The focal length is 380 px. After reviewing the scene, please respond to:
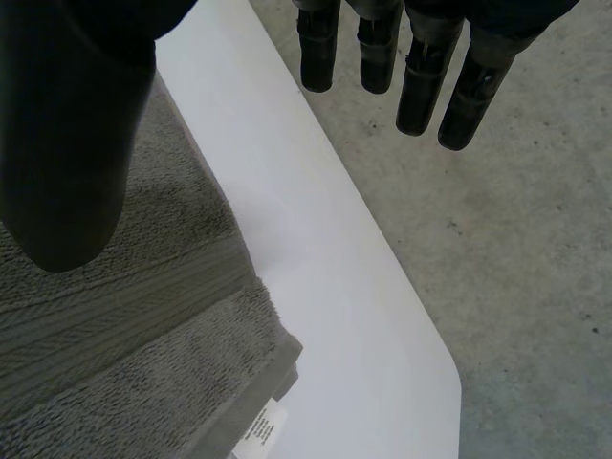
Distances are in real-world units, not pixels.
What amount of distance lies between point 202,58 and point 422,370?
1.547 ft

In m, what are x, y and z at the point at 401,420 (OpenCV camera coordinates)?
(0.103, 0.202, 0.391)

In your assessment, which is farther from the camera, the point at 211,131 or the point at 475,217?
the point at 475,217

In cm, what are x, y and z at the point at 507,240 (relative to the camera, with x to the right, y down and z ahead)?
(31.2, 2.2, 57.1)

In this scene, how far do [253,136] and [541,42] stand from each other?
41.1cm

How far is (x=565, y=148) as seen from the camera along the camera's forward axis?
0.516 meters

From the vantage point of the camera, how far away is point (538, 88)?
0.513 m

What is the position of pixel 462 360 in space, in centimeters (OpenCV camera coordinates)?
(27.2, 23.0, 63.9)

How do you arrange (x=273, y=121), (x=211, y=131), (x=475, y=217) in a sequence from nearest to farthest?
(x=211, y=131), (x=273, y=121), (x=475, y=217)

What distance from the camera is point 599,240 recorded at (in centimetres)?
52.3

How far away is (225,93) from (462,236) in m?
0.418

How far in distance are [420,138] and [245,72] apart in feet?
0.934

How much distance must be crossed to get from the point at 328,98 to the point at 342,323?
0.403 metres

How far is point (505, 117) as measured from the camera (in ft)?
1.762

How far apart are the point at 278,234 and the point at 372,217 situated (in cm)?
31.2

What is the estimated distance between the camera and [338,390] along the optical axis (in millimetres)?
324

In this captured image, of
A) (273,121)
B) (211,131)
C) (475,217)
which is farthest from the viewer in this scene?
(475,217)

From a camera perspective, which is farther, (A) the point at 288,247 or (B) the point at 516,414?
(B) the point at 516,414

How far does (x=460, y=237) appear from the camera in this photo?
598mm

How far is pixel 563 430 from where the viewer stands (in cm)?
59.7

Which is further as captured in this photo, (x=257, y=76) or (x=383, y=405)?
(x=257, y=76)

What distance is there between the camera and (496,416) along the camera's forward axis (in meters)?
0.636

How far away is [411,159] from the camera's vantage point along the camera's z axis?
60.2 centimetres
